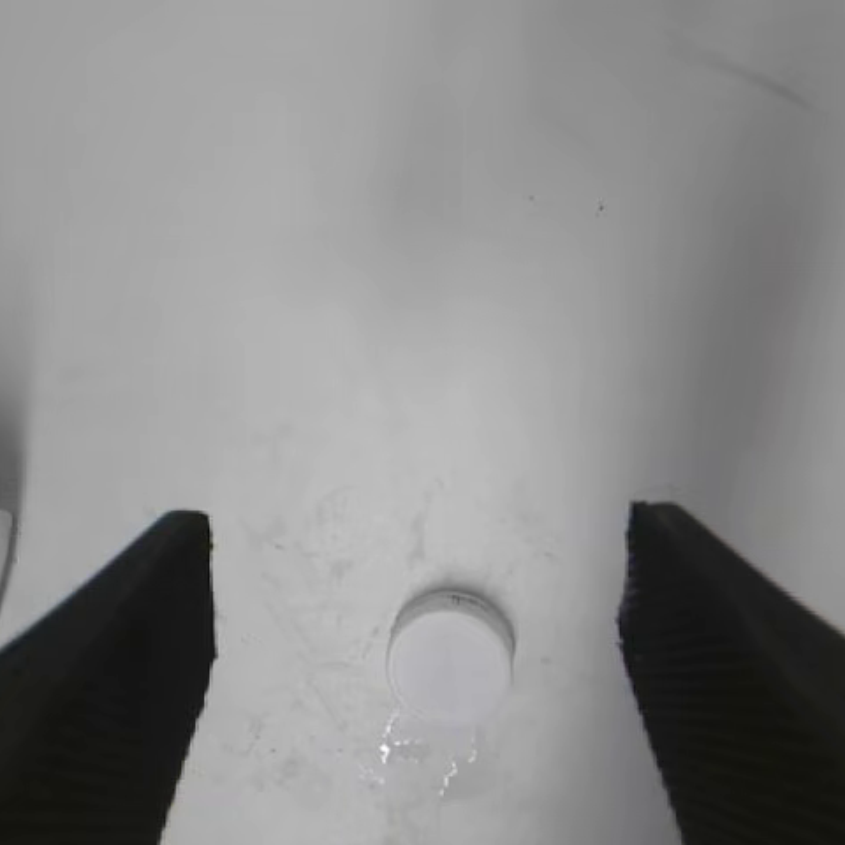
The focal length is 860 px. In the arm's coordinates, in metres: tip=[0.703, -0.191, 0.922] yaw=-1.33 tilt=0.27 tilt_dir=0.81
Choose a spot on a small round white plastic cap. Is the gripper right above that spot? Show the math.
Small round white plastic cap: pixel (449, 668)
Spot straight below the gripper: (479, 383)
Gap right in the picture ≈ -0.008 m
Gap up in the picture ≈ -0.089 m
Picture right, in the arm's axes = (cos(yaw), sin(yaw)) = (cos(-1.33), sin(-1.33)) = (0.238, -0.971)
Picture up, in the arm's axes = (-sin(yaw), cos(yaw)) = (0.971, 0.238)
Move = gap right · picture right + gap up · picture up = -0.008 · (0.238, -0.971) + (-0.089) · (0.971, 0.238) = (-0.088, -0.013) m
Goal = tip + move = (0.703, -0.191) + (-0.088, -0.013) = (0.615, -0.204) m
Distance to move = √((-0.088)² + (-0.013)²) = 0.089 m
Lined up (within 0.02 m)? 0.089 ≥ 0.02, so no
